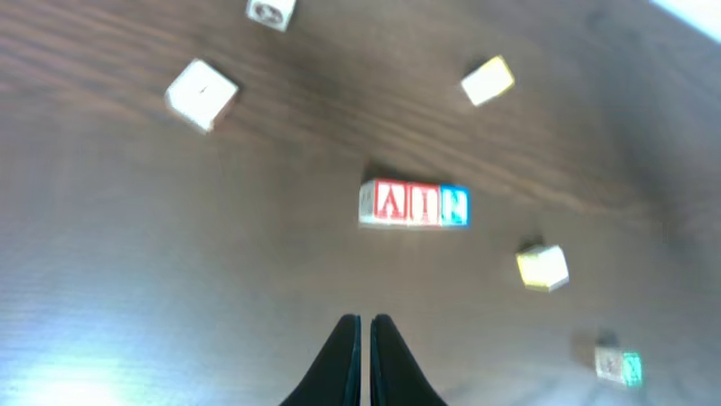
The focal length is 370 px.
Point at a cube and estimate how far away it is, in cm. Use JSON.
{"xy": [542, 259], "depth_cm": 34.5}
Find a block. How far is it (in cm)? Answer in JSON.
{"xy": [201, 91], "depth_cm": 23.9}
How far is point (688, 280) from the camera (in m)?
0.496
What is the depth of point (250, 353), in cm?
26.0
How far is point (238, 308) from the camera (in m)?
0.260
